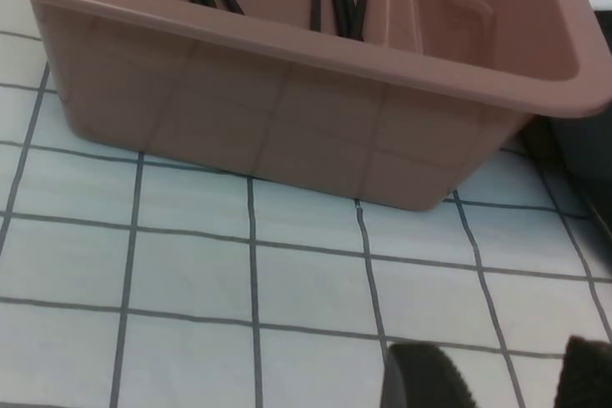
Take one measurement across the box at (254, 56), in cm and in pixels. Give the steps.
True size ≈ 19.4 cm
Endpoints: (47, 56), (611, 56)
Size in pixels = 611 - 47 = 564 px
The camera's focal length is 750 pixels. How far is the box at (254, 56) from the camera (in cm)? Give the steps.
Depth = focal length · true size / size in pixels = 750 · 19.4 / 564 = 25.8 cm
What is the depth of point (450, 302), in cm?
28.1
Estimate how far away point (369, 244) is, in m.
0.295
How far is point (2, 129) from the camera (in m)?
0.307
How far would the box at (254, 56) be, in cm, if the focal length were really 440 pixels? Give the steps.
Depth = focal length · true size / size in pixels = 440 · 19.4 / 564 = 15.1 cm
